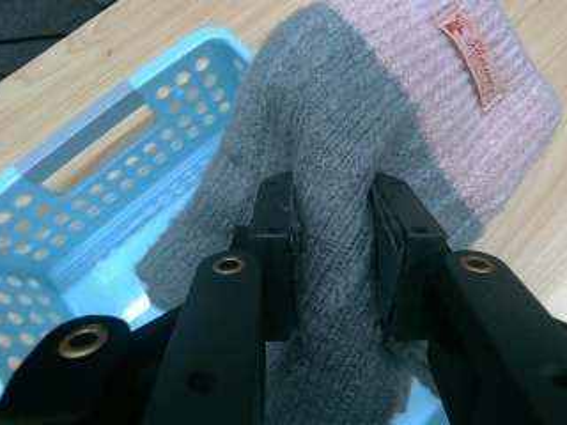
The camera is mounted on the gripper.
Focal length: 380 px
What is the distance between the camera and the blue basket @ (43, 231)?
0.256 m
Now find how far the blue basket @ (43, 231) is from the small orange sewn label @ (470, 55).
0.263 m
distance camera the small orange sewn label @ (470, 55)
0.122 m
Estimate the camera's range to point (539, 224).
0.255 m
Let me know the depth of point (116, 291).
0.278 m
